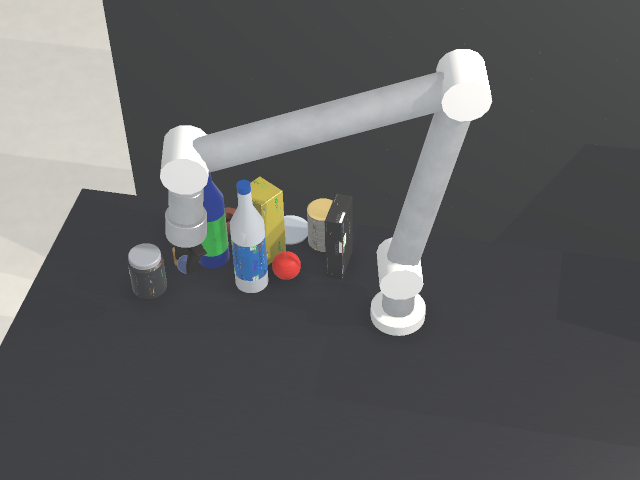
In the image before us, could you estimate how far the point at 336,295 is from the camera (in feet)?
8.846

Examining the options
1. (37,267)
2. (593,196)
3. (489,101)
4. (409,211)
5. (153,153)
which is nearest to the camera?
(489,101)

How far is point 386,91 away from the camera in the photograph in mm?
2198

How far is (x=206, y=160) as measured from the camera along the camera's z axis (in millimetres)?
2265

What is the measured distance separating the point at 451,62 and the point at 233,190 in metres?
1.271

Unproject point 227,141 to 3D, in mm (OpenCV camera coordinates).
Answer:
(-176, -188, 2253)

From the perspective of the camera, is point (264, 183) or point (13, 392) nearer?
point (13, 392)

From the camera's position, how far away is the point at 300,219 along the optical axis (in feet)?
9.418

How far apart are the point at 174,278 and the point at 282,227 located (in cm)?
27.8

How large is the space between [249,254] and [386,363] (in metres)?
0.386

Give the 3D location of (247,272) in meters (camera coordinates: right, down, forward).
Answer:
(-0.163, 0.073, 2.658)

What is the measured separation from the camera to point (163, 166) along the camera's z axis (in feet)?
7.390

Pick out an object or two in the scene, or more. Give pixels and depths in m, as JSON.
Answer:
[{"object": "bottle", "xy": [248, 243], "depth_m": 2.593}]

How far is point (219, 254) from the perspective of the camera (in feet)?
8.986

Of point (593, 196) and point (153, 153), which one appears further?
point (153, 153)

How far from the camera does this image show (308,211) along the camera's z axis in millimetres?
2738

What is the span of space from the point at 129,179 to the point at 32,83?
730 mm

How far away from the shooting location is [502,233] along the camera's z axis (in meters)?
3.241
